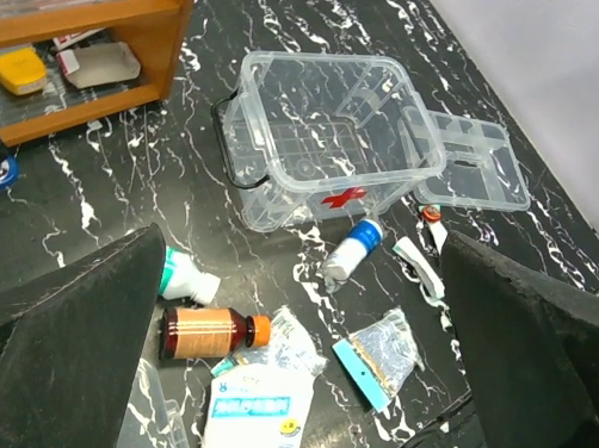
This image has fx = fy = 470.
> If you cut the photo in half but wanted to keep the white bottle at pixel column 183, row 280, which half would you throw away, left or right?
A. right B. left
A. right
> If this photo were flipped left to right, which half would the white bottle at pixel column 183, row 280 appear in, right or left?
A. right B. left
A. right
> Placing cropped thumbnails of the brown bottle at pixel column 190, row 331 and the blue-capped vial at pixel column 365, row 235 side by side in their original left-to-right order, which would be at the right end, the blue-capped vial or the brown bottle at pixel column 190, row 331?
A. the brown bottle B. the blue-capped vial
B. the blue-capped vial
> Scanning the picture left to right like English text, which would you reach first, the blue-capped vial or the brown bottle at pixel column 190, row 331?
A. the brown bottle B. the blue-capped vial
A. the brown bottle
